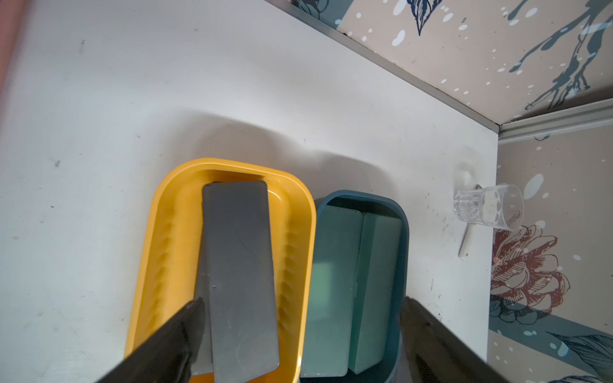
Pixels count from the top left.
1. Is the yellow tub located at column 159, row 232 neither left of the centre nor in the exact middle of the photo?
no
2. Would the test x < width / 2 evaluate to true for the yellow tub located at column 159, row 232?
yes
